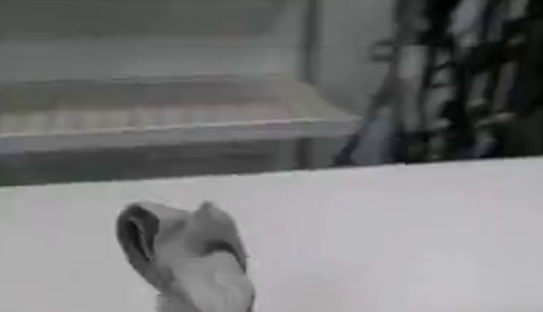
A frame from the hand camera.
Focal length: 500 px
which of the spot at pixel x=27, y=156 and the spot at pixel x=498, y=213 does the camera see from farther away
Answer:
the spot at pixel x=27, y=156
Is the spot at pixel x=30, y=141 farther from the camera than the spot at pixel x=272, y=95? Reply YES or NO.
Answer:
NO
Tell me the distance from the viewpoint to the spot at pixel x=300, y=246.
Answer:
0.51 m
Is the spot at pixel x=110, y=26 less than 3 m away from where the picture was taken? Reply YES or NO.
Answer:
YES
